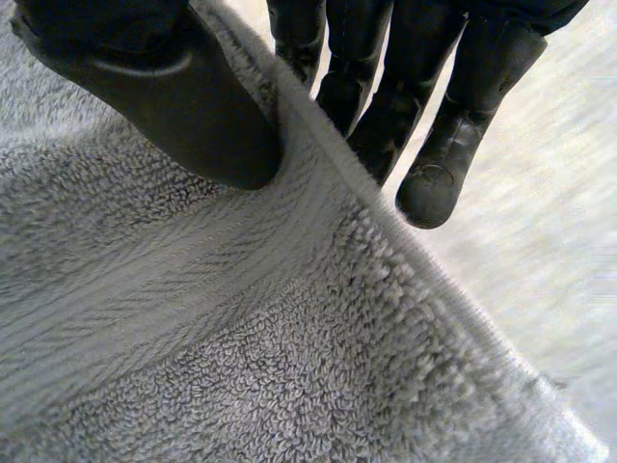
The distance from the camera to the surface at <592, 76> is 46.0 cm.
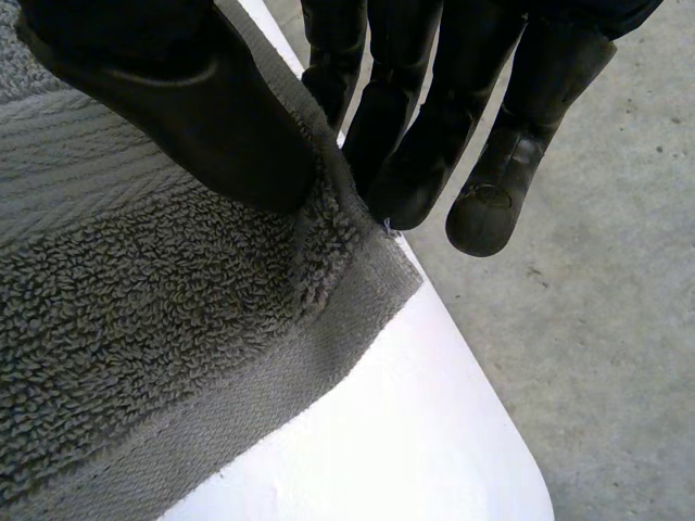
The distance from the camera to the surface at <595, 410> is 47.7 cm.
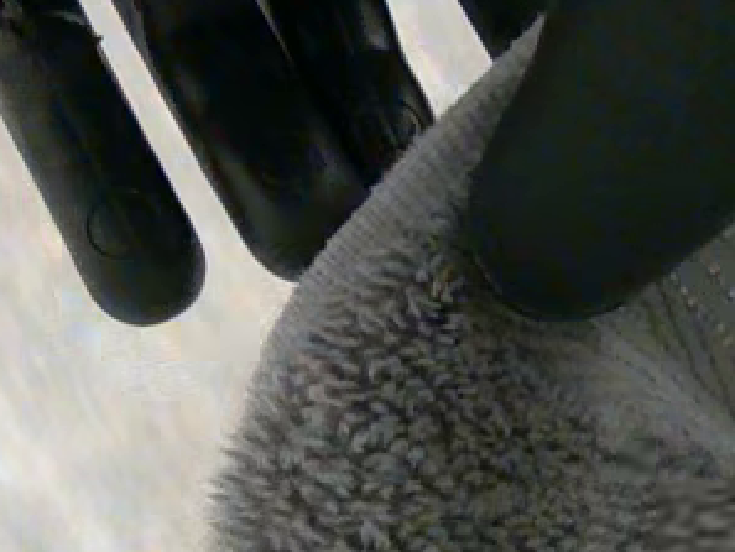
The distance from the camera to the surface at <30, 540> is 59.7 cm.
